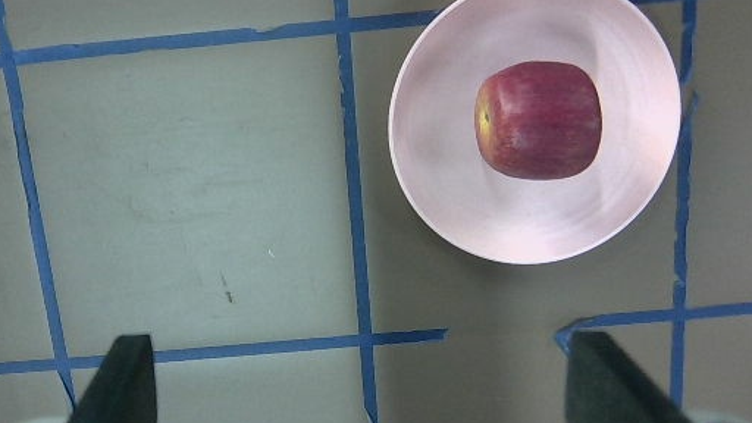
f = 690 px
Ignoring sideways offset, the apple is ahead of the fingertips along the approach axis by 26.5cm.
Lining up the fingers on the plate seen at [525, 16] means moving them 12.6cm right and 8.5cm up.
The sideways and vertical offset from the gripper's axis to the apple is 11.9cm right and 2.8cm up.
